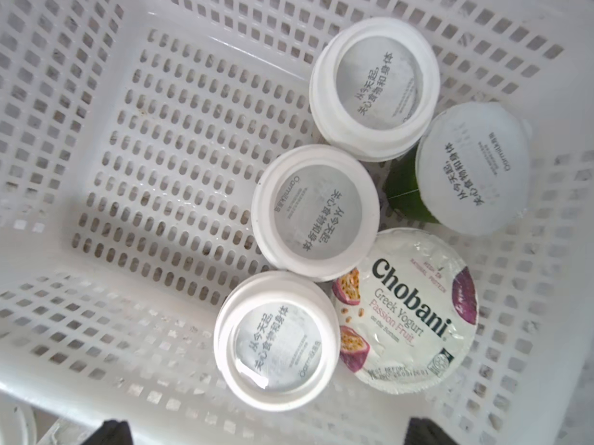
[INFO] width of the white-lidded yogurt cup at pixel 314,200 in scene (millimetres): 69
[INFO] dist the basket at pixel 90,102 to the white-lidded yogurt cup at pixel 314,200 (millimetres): 180
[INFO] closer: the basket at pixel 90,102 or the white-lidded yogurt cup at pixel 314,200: white-lidded yogurt cup
